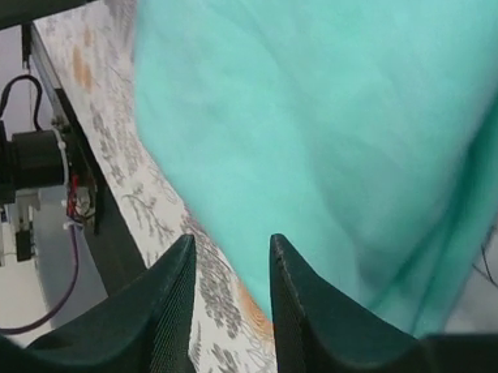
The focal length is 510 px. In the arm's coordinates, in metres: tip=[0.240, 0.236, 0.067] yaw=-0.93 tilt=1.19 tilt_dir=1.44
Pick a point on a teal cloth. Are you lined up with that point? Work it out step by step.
Teal cloth: pixel (359, 25)
Spot straight below the gripper: (329, 227)
Offset right in the picture: about 0.016 m
Offset up in the picture: about 0.062 m
Picture right, in the arm's axes = (cos(yaw), sin(yaw)) = (cos(-0.93), sin(-0.93)) = (0.598, -0.802)
Picture up, in the arm's axes = (-sin(yaw), cos(yaw)) = (0.802, 0.598)
Move = offset right * picture right + offset up * picture up = 0.016 * (0.598, -0.802) + 0.062 * (0.802, 0.598) = (0.059, 0.024) m
Goal = tip + move = (0.240, 0.236) + (0.059, 0.024) = (0.299, 0.260) m
Length of the move = sqrt(0.059^2 + 0.024^2) = 0.064 m
Lined up (within 0.02 m)? 0.064 >= 0.02, so no
